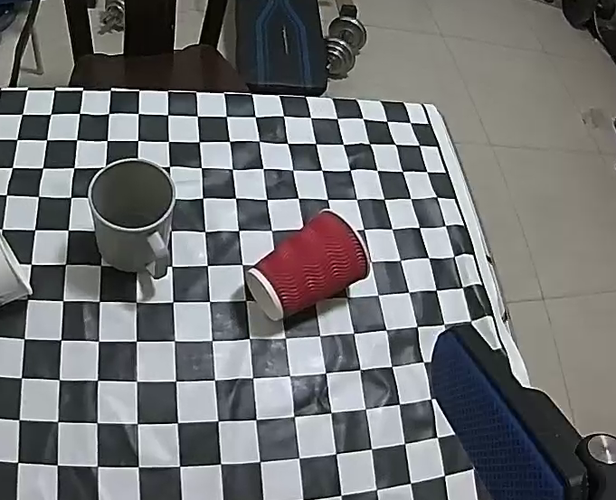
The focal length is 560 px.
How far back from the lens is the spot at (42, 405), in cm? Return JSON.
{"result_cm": 49.0}
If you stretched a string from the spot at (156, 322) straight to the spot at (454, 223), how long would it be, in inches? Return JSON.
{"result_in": 15.9}
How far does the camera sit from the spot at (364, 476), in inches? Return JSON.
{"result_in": 21.3}
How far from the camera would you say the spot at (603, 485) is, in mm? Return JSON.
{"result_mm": 78}
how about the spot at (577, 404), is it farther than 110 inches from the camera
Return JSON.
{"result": false}
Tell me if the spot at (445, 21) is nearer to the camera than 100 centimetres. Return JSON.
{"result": false}
